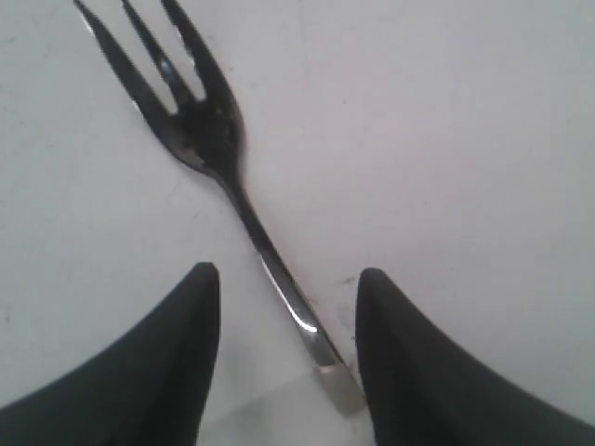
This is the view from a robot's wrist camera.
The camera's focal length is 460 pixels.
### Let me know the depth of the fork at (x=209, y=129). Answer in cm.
12.5 cm

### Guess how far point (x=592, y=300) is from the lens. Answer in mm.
171 mm

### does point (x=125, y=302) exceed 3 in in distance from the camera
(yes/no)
yes

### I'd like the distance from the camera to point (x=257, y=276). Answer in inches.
5.6 in

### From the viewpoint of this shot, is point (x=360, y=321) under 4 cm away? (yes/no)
no

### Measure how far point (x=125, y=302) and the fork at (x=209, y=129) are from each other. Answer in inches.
2.3 in

